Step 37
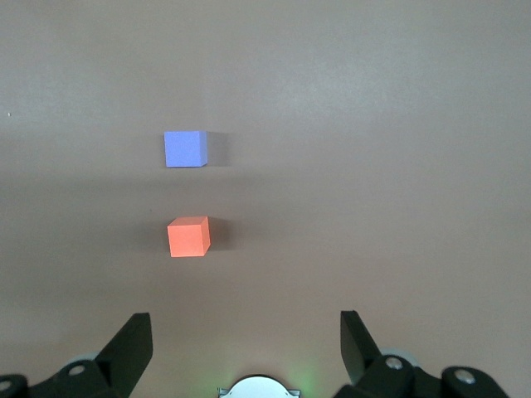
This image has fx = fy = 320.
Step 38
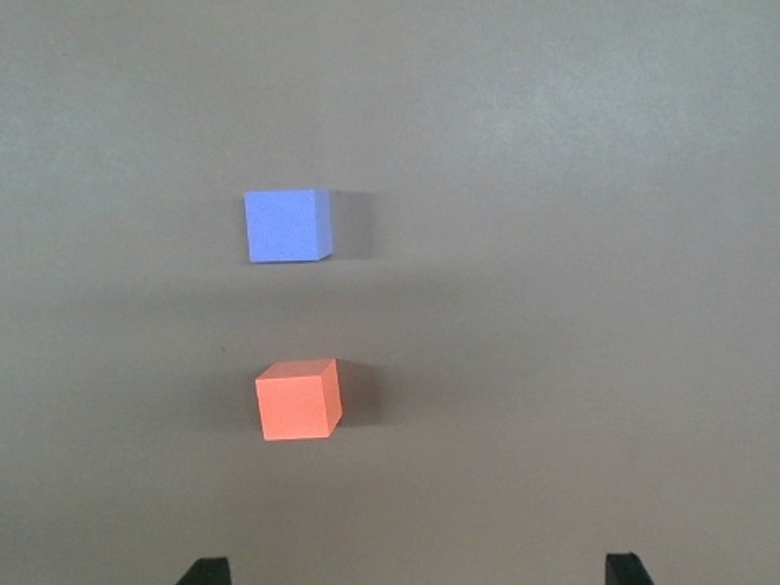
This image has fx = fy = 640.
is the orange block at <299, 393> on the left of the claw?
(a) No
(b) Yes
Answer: (b)
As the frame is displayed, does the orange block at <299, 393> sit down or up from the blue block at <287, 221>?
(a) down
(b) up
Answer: (a)
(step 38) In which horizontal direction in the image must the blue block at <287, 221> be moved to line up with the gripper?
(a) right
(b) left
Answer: (a)
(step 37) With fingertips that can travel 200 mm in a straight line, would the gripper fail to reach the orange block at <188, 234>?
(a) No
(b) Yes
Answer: (b)
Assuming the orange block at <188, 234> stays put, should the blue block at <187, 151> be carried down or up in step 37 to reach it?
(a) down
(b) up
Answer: (a)
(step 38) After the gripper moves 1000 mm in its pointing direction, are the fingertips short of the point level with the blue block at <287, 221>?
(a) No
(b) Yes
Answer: (a)
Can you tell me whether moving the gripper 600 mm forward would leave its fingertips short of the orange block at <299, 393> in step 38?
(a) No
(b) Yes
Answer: (a)
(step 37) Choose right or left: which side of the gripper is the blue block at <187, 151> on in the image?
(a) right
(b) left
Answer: (b)
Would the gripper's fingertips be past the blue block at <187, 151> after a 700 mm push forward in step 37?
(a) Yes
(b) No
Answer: (a)
